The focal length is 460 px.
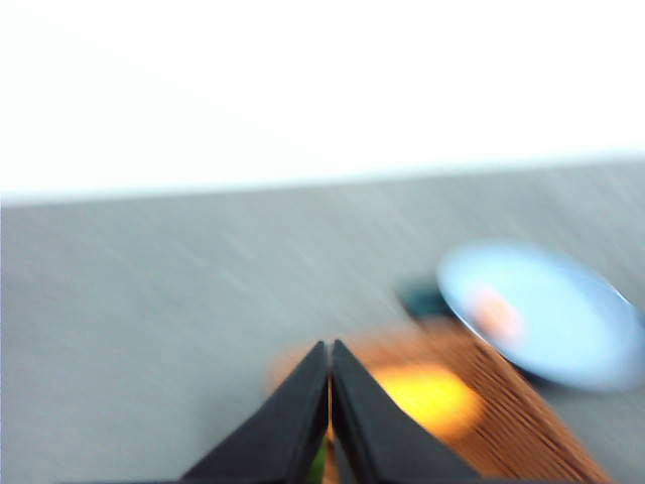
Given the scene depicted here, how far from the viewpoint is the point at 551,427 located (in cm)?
34.2

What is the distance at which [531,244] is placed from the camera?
690 millimetres

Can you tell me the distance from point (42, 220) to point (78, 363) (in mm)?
304

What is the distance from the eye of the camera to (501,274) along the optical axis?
0.596 meters

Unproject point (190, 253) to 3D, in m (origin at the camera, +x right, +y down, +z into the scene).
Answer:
(-0.191, 0.016, 0.605)

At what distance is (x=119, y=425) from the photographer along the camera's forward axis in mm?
385

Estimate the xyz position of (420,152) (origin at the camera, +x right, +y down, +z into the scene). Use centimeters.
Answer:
(16.6, -17.2, 88.9)

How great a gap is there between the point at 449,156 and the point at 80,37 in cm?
65.4

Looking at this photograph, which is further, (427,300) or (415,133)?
(415,133)

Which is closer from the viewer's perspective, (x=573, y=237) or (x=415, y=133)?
(x=573, y=237)

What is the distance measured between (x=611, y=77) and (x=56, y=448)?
1.090 metres

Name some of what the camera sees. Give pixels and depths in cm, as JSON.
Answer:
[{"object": "plate", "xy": [564, 323], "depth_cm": 53.2}, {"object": "basket", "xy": [504, 404], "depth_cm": 38.0}, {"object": "egg", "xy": [496, 312], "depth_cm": 54.1}]

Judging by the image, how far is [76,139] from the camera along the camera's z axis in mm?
681

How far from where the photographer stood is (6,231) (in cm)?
61.7

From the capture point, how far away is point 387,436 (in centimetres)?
7.9

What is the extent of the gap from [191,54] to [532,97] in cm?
63.9

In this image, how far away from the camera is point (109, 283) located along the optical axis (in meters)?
0.541

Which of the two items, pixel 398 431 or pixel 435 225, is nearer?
pixel 398 431
